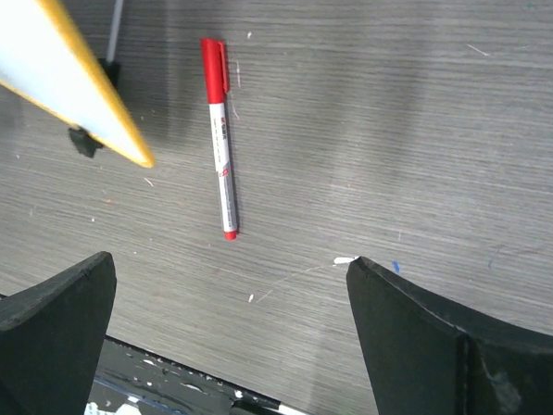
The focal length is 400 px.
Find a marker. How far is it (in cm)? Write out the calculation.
Location: (212, 46)
Edges: (211, 39), (235, 237)
Size in pixels = sqrt((235 - 211)**2 + (237 - 39)**2) = 199 px
True size ~ 14.0 cm
Distance from the camera = focal length * true size / size in pixels = 400 * 14.0 / 199 = 28.1 cm
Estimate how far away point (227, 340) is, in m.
0.349
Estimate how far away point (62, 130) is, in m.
0.338
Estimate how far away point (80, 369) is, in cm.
11.4
